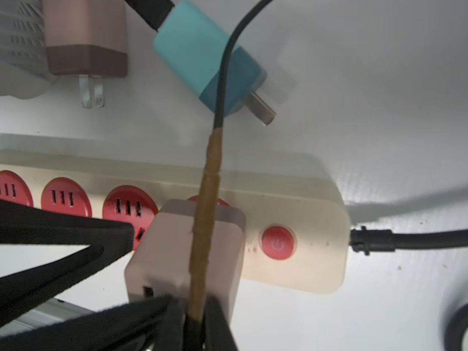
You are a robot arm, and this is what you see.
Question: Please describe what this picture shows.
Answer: A black gripper is at a pale power strip with round red sockets, holding a pinkish plug-in adapter, while other adapters lie on a light surface nearby.

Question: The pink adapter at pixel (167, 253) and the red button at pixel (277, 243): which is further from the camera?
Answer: red button

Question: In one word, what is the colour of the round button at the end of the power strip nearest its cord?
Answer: Red

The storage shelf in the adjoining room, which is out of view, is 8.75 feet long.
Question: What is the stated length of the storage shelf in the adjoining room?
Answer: The storage shelf is stated to be 8.75 feet long.

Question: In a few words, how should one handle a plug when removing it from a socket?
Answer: Grip its body, not the prongs.

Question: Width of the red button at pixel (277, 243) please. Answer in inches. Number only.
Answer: 0.7

